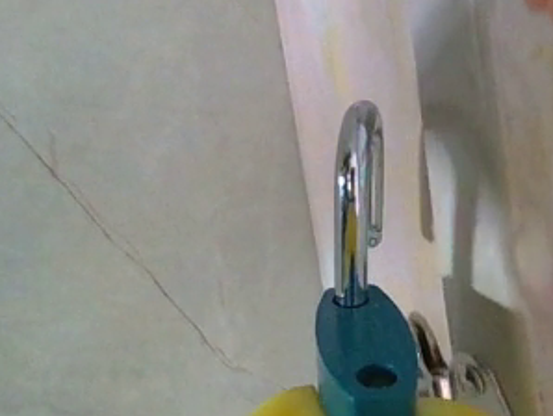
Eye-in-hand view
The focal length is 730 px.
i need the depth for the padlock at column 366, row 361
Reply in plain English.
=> 8.2 cm from the camera.
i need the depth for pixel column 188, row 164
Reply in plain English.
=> 16.5 cm from the camera.
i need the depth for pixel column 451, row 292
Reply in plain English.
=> 10.4 cm from the camera.
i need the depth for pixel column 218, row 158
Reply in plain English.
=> 16.6 cm from the camera.
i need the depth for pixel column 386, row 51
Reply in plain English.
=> 11.0 cm from the camera.
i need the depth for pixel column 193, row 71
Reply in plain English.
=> 16.3 cm from the camera.
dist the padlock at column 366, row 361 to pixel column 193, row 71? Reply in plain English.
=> ~9.8 cm
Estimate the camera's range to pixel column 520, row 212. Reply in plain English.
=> Depth: 9.1 cm.
